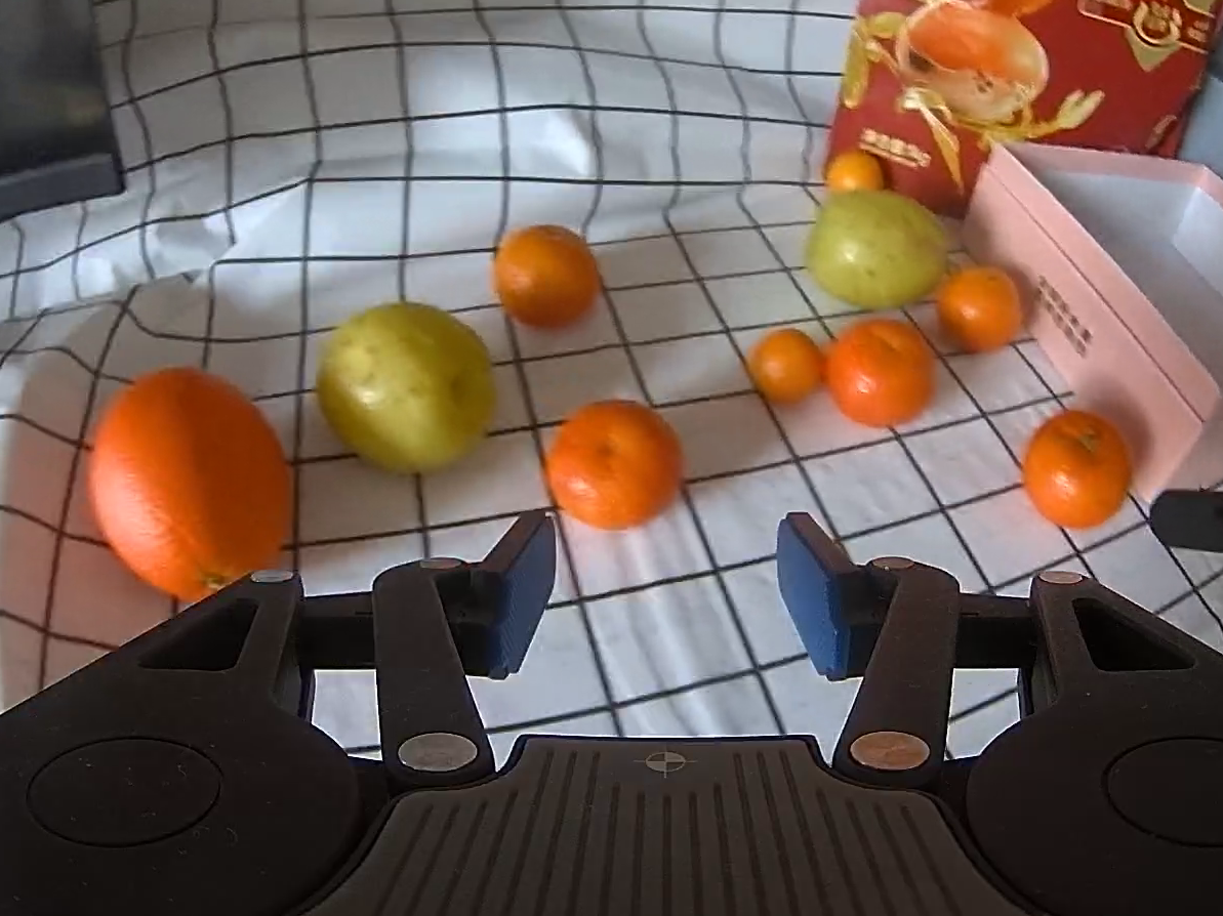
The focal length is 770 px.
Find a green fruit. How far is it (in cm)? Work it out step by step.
Position in the image: (406, 382)
Opposite edges: (405, 303), (405, 471)
Size in pixels = 471 - 303 = 168 px
Real size ≈ 5.7 cm
Distance from the camera = focal length * real size / size in pixels = 770 * 5.7 / 168 = 26.1 cm
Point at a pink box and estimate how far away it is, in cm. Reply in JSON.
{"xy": [1215, 349], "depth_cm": 37.5}
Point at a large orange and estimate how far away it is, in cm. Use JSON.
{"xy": [190, 474], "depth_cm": 19.2}
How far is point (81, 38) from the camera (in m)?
0.20
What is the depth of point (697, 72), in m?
0.41
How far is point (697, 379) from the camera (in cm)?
32.2
